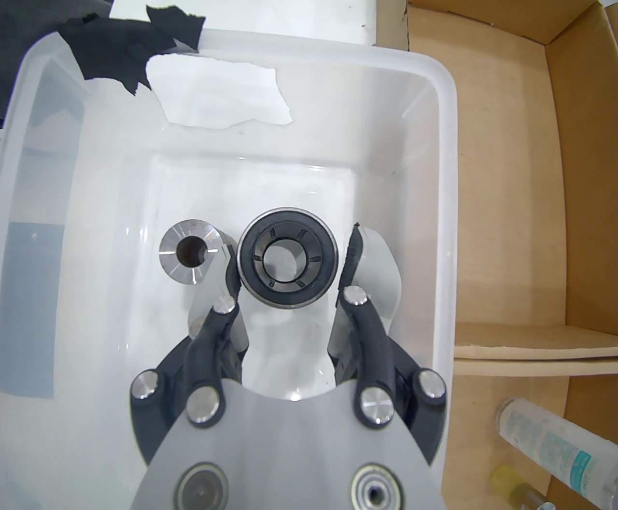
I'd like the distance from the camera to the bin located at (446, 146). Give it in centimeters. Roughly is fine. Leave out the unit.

10

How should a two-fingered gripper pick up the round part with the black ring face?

Close both fingers on its outer rim

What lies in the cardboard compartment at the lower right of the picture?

A clear bottle with a teal-marked label and a yellowish item

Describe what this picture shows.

A grey two-fingered gripper reaches into a translucent plastic bin around a round black-faced ring part, with a smaller silver metal cylinder beside it and cardboard boxing to the right.

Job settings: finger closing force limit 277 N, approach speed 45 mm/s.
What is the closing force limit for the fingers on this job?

277 N

